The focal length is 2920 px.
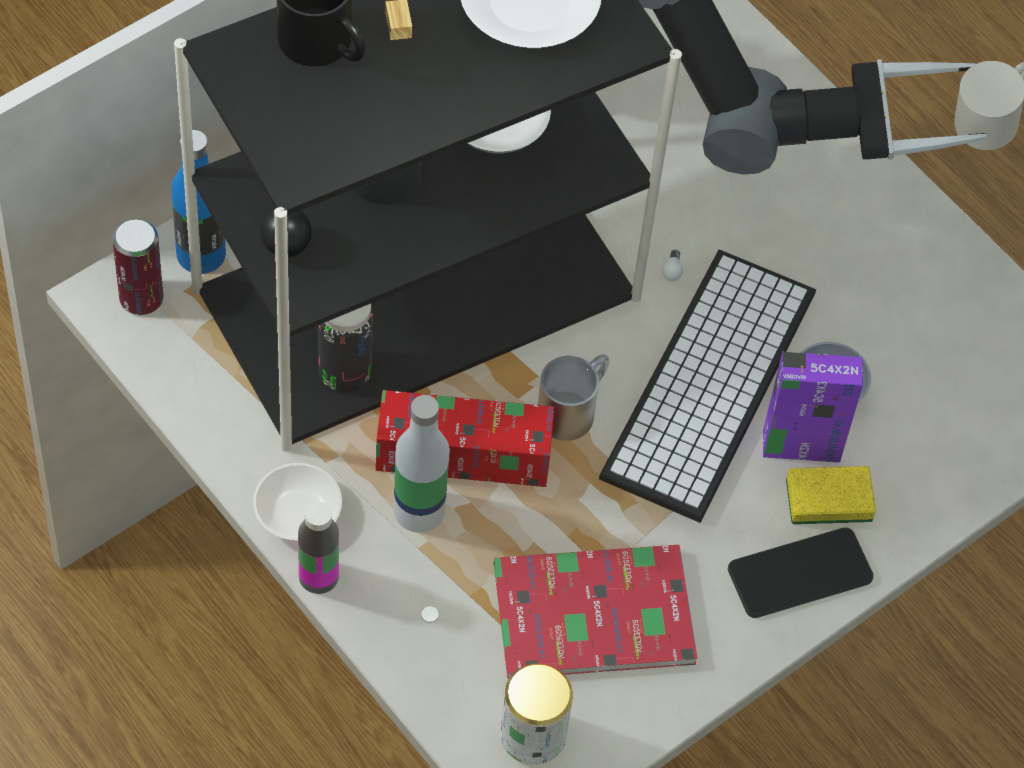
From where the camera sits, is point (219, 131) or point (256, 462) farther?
point (219, 131)

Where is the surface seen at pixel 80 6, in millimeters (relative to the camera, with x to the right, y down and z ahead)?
(-703, -615, 4759)

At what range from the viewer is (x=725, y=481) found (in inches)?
134.93

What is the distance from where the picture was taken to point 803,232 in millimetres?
3620

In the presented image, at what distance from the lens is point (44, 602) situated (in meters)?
4.190

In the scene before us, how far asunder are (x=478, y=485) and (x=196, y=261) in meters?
0.430

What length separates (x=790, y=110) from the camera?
3.489 metres

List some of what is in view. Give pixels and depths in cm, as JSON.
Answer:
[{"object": "book", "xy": [595, 610], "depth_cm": 331.1}, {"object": "bottle", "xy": [318, 549], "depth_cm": 323.3}]

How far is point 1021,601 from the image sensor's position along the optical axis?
4.275m

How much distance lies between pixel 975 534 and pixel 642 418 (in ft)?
1.351

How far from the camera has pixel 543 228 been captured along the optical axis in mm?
3308

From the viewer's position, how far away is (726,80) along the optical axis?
3462 mm

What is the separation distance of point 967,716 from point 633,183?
120.3 centimetres

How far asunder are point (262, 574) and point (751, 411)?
3.392 ft

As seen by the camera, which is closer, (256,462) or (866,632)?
(256,462)

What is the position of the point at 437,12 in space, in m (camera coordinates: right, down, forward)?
(-0.081, -0.402, 3.160)

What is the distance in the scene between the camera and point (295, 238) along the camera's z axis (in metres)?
3.224
